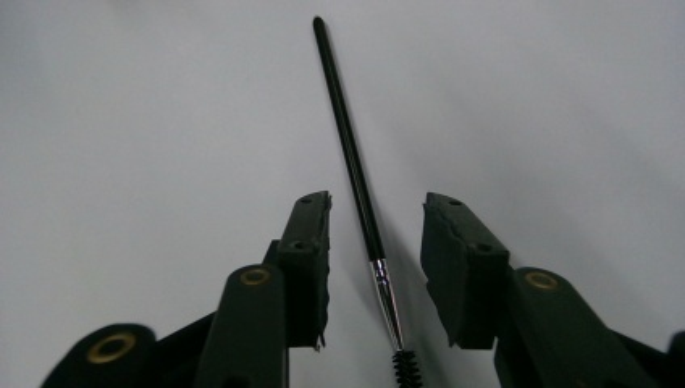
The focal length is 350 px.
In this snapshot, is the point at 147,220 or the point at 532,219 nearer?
the point at 532,219

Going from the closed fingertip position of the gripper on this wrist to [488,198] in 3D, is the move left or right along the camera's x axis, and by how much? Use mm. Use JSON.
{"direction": "right", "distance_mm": 44}

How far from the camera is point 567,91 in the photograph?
0.445 feet

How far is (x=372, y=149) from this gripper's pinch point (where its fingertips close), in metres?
0.04

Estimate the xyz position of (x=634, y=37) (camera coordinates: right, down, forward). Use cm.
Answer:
(11.6, -6.2, 13.9)

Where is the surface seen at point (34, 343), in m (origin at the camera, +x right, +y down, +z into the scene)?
(-0.119, 0.058, 0.136)

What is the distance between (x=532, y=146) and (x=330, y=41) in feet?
0.32

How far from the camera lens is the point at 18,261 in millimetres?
149

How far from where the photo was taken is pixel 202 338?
0.203 ft

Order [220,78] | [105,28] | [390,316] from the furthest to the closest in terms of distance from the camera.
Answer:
[105,28] → [220,78] → [390,316]

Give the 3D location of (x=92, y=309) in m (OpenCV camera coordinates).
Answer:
(-0.098, 0.045, 0.136)

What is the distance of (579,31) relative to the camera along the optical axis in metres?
0.14

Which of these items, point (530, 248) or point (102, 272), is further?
point (102, 272)

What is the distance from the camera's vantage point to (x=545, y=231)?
120mm

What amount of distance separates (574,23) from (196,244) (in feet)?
0.59

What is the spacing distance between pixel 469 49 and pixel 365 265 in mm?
101

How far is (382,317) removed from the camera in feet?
0.39

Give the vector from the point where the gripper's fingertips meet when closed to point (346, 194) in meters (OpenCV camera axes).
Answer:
(-0.007, -0.006, 0.023)

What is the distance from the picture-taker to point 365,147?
14.1cm

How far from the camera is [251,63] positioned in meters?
0.16

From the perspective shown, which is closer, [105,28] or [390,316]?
[390,316]

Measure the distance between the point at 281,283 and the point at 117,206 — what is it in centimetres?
12.2

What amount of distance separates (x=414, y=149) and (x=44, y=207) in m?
0.16

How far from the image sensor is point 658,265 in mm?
112

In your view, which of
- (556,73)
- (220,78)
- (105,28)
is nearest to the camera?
(556,73)

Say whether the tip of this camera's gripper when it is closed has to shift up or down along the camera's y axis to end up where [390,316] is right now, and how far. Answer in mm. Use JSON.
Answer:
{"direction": "down", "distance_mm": 34}

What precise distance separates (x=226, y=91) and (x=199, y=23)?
0.156ft
